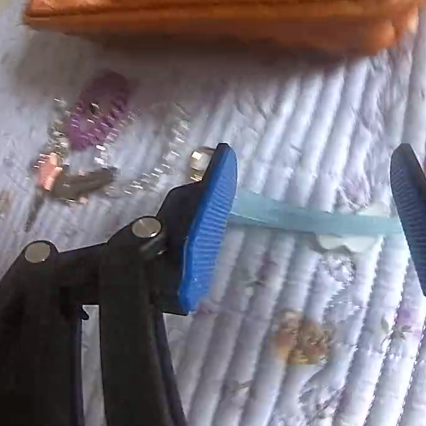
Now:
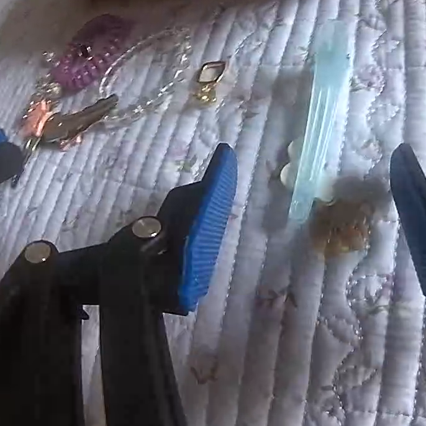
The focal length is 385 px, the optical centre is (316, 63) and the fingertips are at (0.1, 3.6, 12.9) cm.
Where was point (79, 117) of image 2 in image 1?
[83, 181]
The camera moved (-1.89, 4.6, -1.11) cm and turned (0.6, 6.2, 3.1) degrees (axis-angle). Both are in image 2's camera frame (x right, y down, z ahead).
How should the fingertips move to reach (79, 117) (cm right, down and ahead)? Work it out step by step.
In image 1: (83, 181)
Lens distortion: too large to triangulate
Depth ≈ 17.1 cm
Right of the camera ≈ -12.4 cm
Down from the camera ≈ 2.8 cm
Offset = (right, down, depth) - fingertips = (-12.4, 2.8, 17.1) - (0.1, 3.6, 12.9) = (-12.5, -0.8, 4.2) cm
Would the fingertips close on that exact spot? no
